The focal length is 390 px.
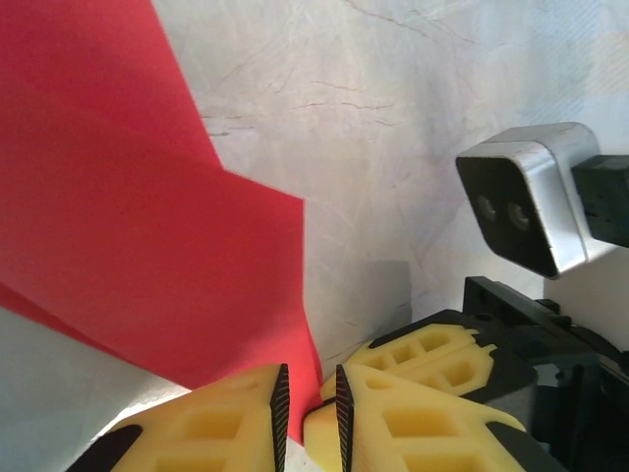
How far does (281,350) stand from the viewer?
12.3 cm

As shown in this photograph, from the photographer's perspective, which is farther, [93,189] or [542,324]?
[542,324]

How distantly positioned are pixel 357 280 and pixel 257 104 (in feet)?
0.240

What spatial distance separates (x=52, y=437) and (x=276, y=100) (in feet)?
0.319

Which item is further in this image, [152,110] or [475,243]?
[475,243]

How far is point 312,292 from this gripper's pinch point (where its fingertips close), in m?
0.040

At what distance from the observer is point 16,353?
75 millimetres

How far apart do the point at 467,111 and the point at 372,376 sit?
153 mm

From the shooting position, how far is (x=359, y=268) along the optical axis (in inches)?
5.71

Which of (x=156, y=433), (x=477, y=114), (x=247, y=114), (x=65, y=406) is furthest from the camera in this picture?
(x=477, y=114)

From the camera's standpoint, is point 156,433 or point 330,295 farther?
point 330,295

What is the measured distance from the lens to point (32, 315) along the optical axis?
76 millimetres

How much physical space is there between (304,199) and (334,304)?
0.135 feet

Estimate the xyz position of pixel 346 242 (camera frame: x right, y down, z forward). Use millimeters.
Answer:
(13, 2, 138)

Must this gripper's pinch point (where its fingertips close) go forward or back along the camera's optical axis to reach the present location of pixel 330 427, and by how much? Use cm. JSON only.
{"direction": "forward", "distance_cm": 2.7}

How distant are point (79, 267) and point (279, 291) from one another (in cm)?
5.6

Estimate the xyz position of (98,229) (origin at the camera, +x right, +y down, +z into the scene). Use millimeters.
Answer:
(-45, -2, 82)

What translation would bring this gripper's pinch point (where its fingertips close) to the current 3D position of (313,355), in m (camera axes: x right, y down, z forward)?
(0.001, 0.006, 0.040)

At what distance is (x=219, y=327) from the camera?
0.347 feet

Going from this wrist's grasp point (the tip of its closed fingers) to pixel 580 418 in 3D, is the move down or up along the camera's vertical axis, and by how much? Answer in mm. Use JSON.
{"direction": "down", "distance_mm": 18}

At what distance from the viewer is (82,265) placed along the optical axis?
0.263 ft

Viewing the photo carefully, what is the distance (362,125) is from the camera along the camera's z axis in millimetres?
136

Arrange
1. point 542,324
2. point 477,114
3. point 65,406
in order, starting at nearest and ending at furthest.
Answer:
1. point 65,406
2. point 542,324
3. point 477,114

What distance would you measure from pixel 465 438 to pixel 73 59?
0.098m

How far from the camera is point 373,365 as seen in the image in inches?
5.49

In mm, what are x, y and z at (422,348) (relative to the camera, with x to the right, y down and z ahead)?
(40, 39, 135)

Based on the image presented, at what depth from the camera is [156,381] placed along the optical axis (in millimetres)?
96
